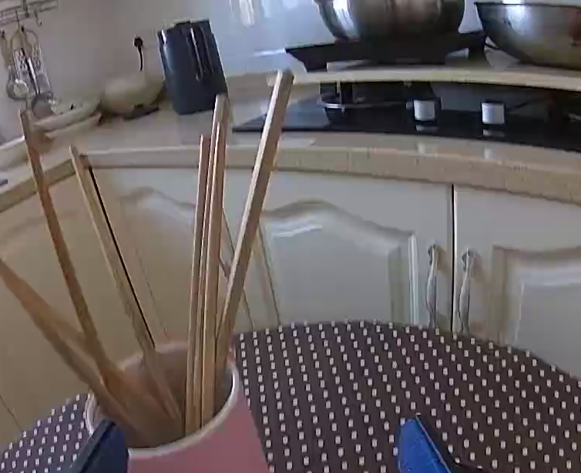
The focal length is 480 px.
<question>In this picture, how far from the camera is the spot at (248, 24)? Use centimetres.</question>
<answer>132.7</answer>
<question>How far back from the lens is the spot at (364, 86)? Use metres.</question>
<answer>0.825</answer>
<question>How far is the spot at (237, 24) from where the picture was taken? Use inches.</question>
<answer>53.0</answer>
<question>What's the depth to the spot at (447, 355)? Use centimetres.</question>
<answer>36.5</answer>
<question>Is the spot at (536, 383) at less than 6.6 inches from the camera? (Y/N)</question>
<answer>N</answer>
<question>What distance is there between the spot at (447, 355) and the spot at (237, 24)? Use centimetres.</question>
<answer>126.5</answer>
